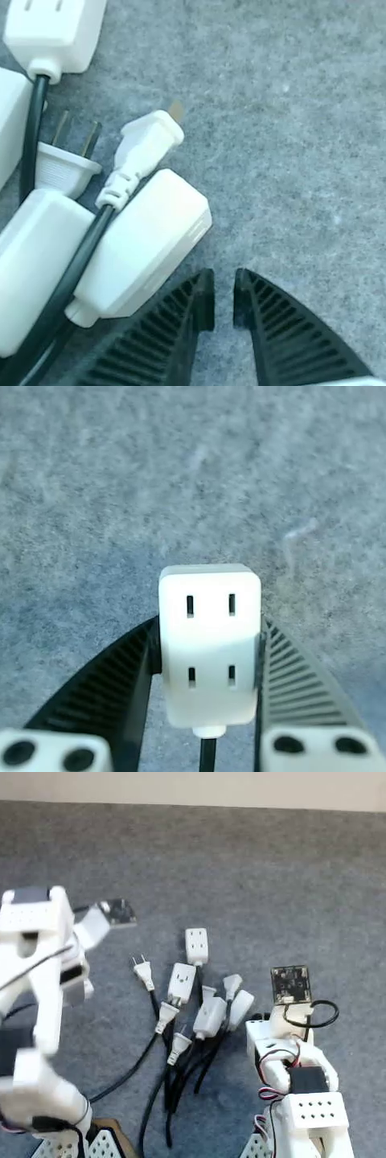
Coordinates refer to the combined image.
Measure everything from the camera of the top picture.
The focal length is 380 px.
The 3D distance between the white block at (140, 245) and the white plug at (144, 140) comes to 1.5 in.
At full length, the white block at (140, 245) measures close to 1.8 in.
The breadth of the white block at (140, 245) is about 1.0 in.
